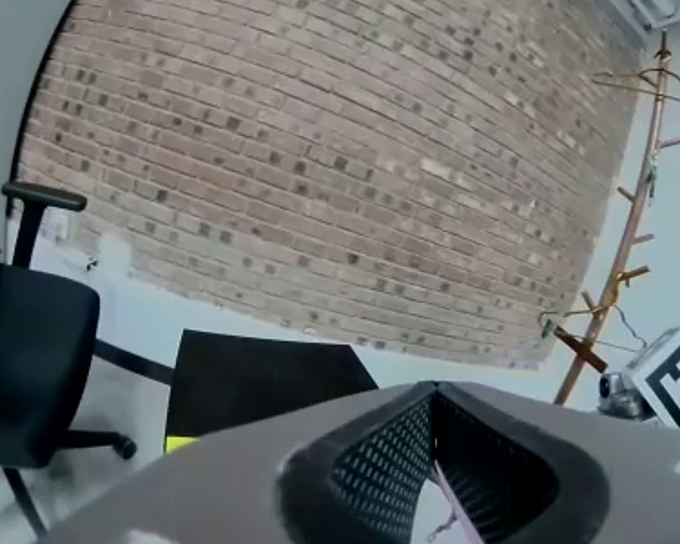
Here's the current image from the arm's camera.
measured depth of pixel x=369, y=399 (metres)	0.098
camera range to pixel x=606, y=260 (metres)	0.913
distance from camera to pixel x=434, y=15 (metres)	0.709
distance from camera to pixel x=503, y=439 (metres)	0.063
